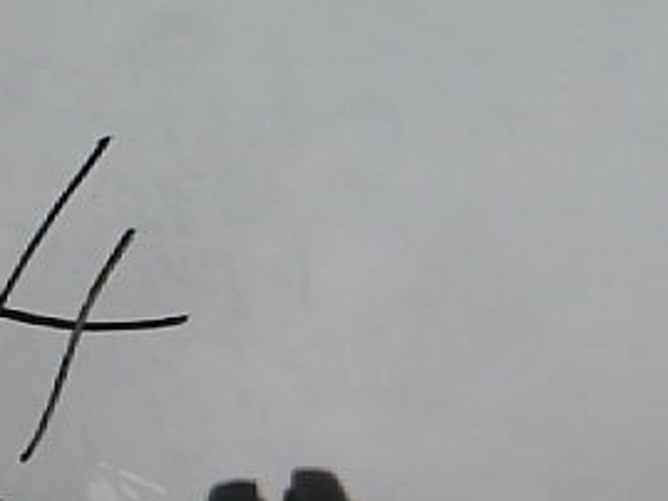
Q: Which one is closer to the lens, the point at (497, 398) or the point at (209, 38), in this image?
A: point at (497, 398)
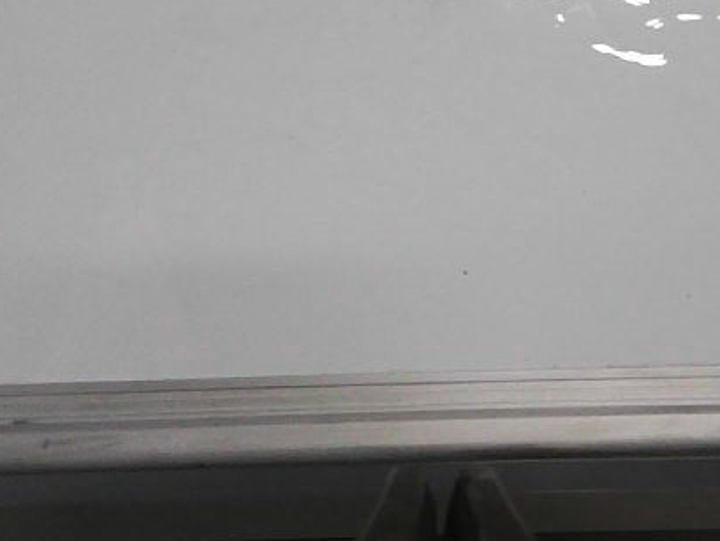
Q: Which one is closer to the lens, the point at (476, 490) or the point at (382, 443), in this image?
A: point at (476, 490)
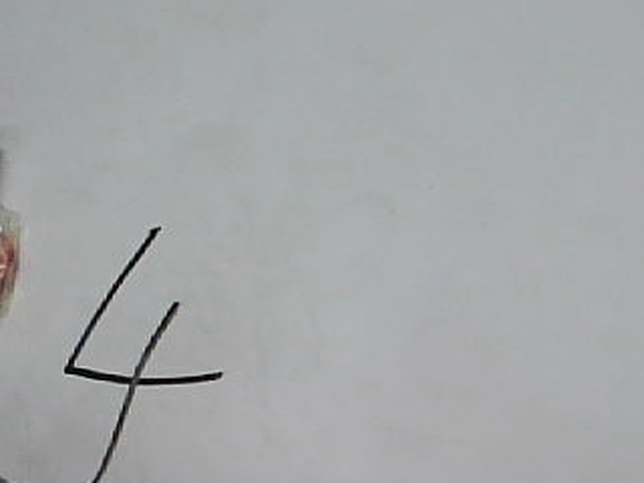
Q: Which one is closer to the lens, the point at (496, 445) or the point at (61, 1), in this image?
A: point at (496, 445)
